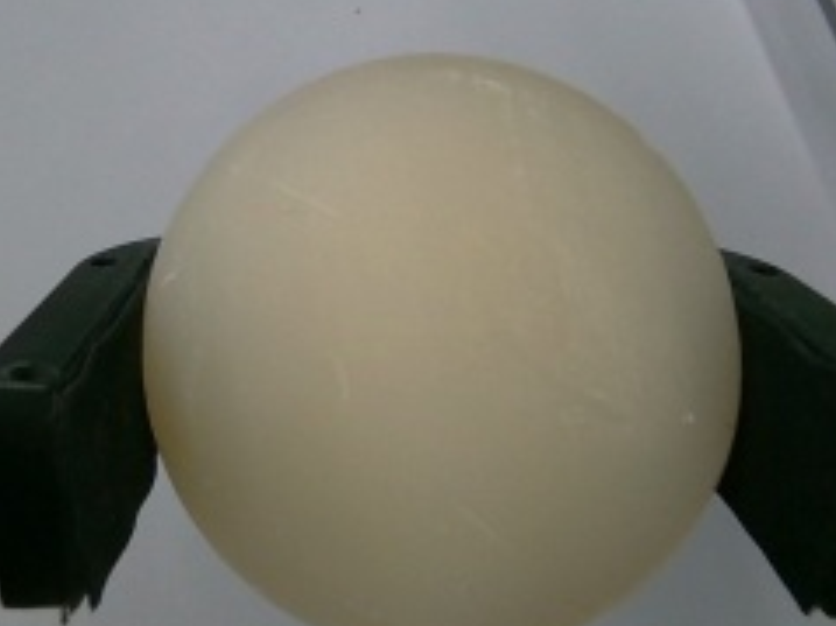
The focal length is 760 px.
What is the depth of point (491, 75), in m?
0.08
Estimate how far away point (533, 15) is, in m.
0.17
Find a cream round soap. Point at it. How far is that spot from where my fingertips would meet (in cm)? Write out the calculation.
Where the fingertips would meet: at (405, 274), depth: about 11.2 cm
Cream round soap: at (442, 326), depth: about 7.1 cm
Forward = object depth - fingertip depth = 7.1 - 11.2 = -4.1 cm
Right of the fingertips: about 0.0 cm
Down from the fingertips: about 0.2 cm
Distance = sqrt(forward^2 + right^2 + down^2) = sqrt((-4.1)^2 + 0.0^2 + 0.2^2) = 4.1 cm
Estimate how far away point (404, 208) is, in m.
0.07
